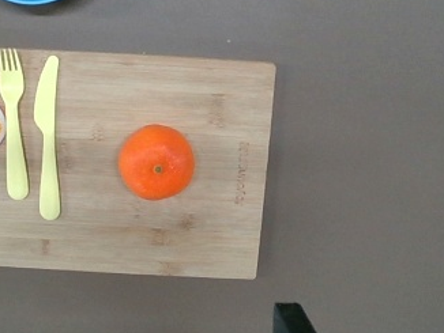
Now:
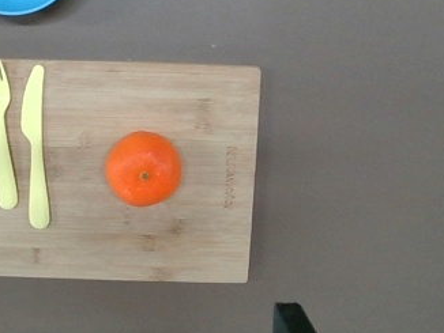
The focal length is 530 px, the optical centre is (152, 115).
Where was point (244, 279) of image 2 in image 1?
[252, 275]
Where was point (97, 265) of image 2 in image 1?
[106, 258]
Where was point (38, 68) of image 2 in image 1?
[53, 59]
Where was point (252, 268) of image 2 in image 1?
[261, 265]
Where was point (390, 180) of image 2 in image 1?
[401, 180]
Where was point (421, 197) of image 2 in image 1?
[431, 198]
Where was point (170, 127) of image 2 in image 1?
[184, 121]
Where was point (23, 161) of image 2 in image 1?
[35, 151]
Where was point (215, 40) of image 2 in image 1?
[231, 35]
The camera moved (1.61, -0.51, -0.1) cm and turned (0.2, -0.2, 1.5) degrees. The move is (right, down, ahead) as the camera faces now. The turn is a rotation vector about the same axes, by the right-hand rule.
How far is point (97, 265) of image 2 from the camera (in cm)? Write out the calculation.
Same point in image 1: (106, 258)
Lens distortion: small
Corrected for the turn = (106, 258) rotated by (-0.2, 0.2, -1.5) degrees = (112, 261)
Parallax in x = 112 - 97 = 15 px
Pixels from centre = 112 - 152 = -40 px
Depth = (focal length * move right - pixels from centre * move ahead) / parallax = (530 * 1.61 - (-40) * (-0.1)) / 15 = (853.3 - 4) / 15 = 849.3 / 15 = 56.6 cm
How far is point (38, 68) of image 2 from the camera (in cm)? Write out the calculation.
Same point in image 1: (53, 59)
Lens distortion: small
Corrected for the turn = (53, 59) rotated by (-0.2, 0.2, -1.5) degrees = (54, 63)
Parallax in x = 54 - 38 = 16 px
Pixels from centre = 54 - 152 = -98 px
Depth = (focal length * move right - pixels from centre * move ahead) / parallax = (530 * 1.61 - (-98) * (-0.1)) / 16 = (853.3 - 9.8) / 16 = 843.5 / 16 = 52.7 cm
